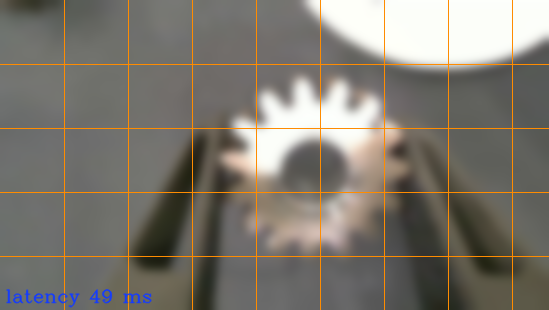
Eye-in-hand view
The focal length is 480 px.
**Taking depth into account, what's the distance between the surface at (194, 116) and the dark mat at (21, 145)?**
approximately 7.1cm

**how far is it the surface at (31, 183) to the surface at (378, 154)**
approximately 15.0cm

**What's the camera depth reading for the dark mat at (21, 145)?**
approximately 18.9cm

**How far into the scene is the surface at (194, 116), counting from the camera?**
approximately 19.1cm

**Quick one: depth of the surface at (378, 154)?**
approximately 10.4cm

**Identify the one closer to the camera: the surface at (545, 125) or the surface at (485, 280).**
the surface at (485, 280)

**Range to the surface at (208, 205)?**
approximately 8.8cm

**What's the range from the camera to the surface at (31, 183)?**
approximately 19.1cm

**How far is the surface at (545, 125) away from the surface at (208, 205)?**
approximately 17.1cm

